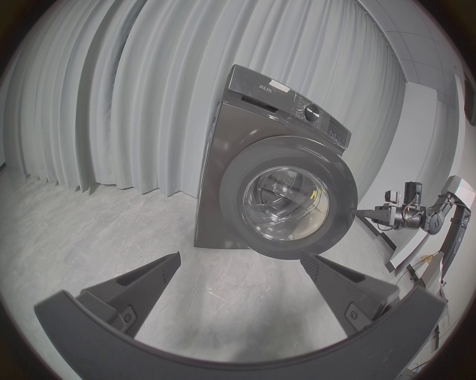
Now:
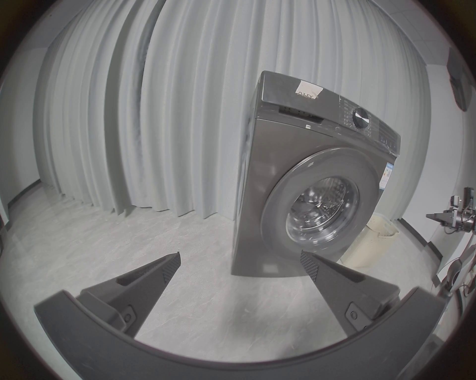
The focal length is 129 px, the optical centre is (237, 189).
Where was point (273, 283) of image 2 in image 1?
[233, 255]
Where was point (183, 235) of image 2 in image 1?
[148, 212]
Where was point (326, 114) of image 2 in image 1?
[280, 106]
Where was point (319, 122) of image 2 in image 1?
[274, 111]
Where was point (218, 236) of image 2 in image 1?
[182, 213]
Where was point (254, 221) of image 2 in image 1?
[214, 192]
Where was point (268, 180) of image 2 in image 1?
[227, 156]
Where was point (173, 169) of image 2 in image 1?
[141, 145]
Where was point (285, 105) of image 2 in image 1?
[247, 95]
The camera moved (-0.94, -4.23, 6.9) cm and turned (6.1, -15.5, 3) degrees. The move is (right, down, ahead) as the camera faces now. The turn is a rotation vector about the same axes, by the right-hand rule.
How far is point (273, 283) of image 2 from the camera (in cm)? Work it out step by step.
Match in image 1: (233, 255)
Lens distortion: too large to triangulate
Estimated depth ≈ 57.4 cm
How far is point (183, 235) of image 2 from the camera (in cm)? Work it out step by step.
Match in image 1: (148, 212)
Lens distortion: too large to triangulate
Estimated depth ≈ 81.3 cm
